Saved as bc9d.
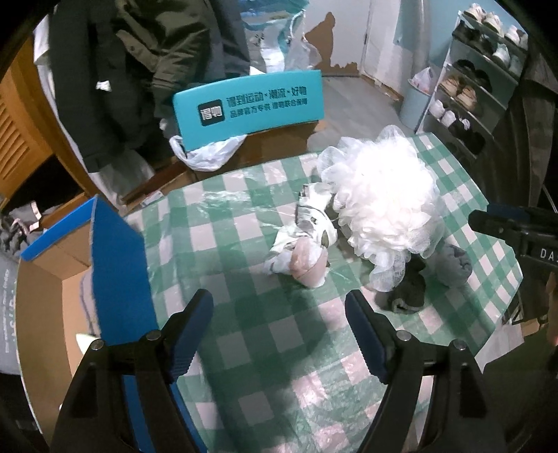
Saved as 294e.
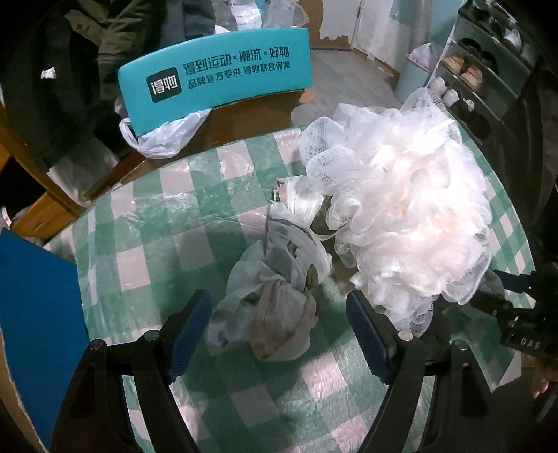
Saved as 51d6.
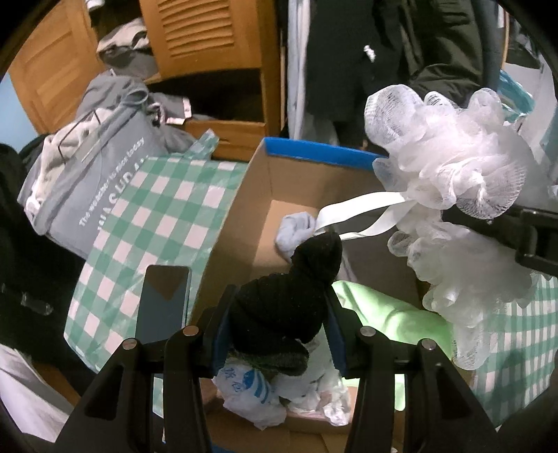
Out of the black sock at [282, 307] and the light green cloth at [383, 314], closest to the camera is the black sock.
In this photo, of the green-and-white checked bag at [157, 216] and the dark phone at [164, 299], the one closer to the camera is the dark phone.
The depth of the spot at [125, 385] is 41 mm.
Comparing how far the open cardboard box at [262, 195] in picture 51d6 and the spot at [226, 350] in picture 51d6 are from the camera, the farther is the open cardboard box at [262, 195] in picture 51d6.
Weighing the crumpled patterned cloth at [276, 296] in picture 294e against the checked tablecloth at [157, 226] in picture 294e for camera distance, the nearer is the crumpled patterned cloth.
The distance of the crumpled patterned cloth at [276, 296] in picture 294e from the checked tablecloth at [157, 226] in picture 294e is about 121 mm.
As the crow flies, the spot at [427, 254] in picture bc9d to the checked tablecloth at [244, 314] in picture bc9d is 213 mm.
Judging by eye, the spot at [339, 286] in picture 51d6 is 203 mm from the camera.
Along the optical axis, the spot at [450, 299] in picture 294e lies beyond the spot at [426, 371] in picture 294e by 49 mm.
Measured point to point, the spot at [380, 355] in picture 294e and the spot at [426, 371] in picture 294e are 22 mm apart.
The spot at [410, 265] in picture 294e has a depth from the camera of 97 mm.
